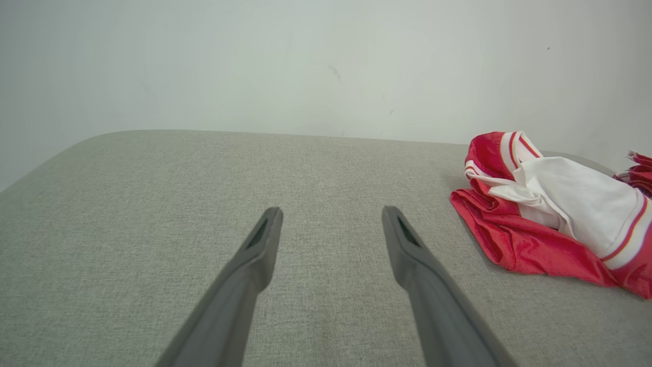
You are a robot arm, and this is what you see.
The estimated distance from the garment at <535, 230> to the spot at pixel <112, 263> is 36.4 centimetres.
Comparing how far the spot at pixel <580, 54> and the spot at pixel <213, 309> are from the camera, the nearer is the spot at pixel <213, 309>.
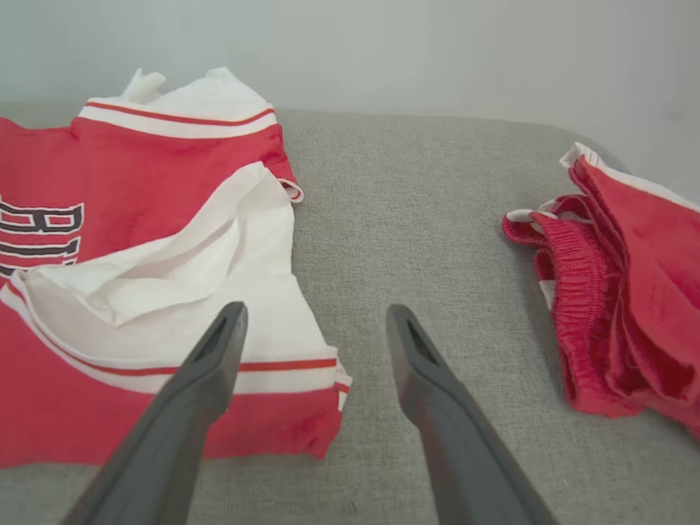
The estimated distance from the white sleeve at <205, 276> to the spot at pixel <275, 52> is 39.9 centimetres.
Comparing how far the spot at pixel <275, 52> and the spot at pixel <461, 222> are from the camera, the nearer is the spot at pixel <461, 222>.
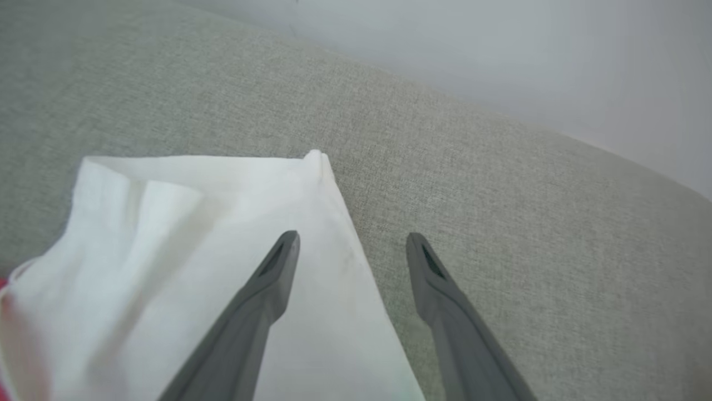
The estimated distance from the spot at pixel <308, 92> to the pale wall at <500, 56> is 26.0 centimetres.
Comparing how far the pale wall at <500, 56> and the spot at pixel <454, 78> are from the camera, the nearer is the pale wall at <500, 56>.
